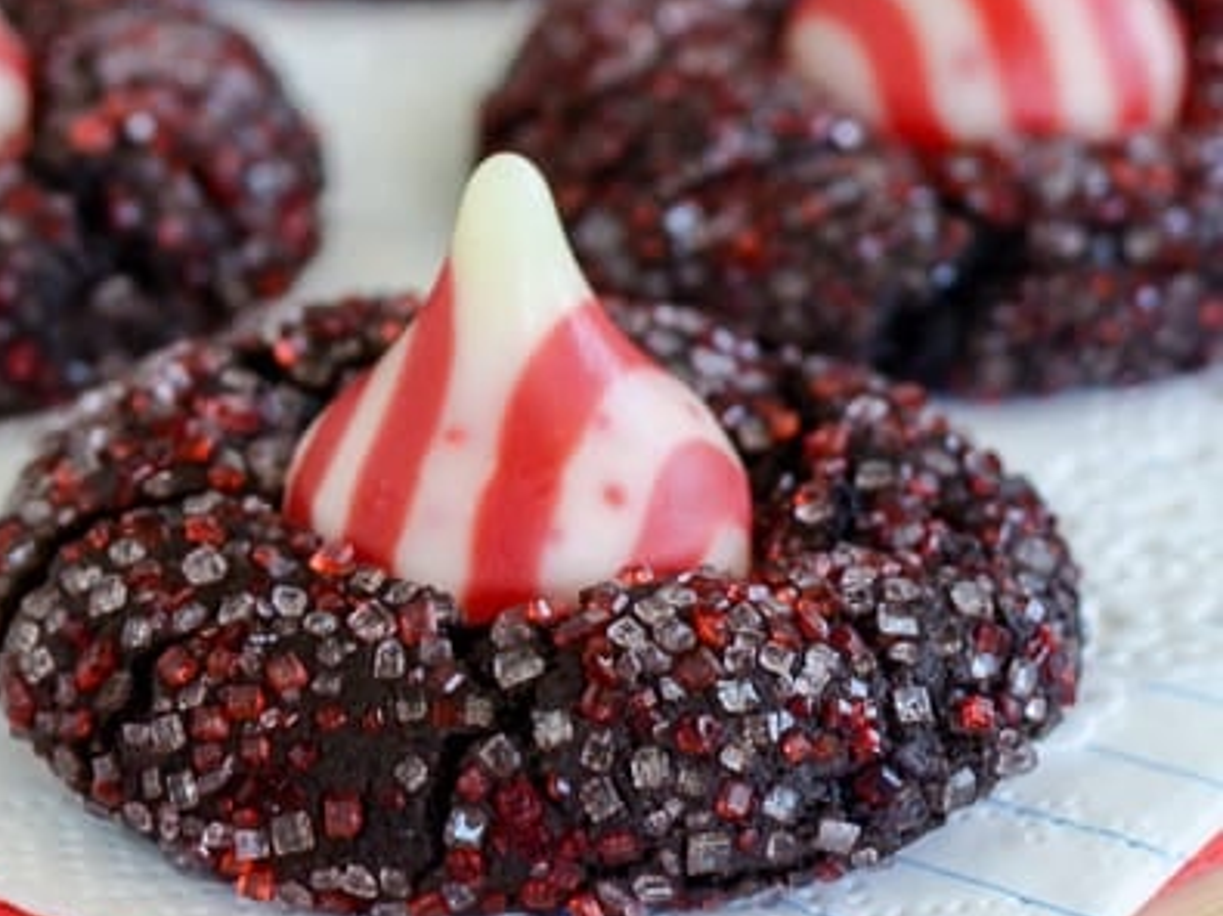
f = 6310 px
object width the red and white striped candy kiss at column 521, row 431 = 0.8 inches
range the red and white striped candy kiss at column 521, row 431 to the chocolate crinkle cookie at column 530, row 697 = 0.6 inches
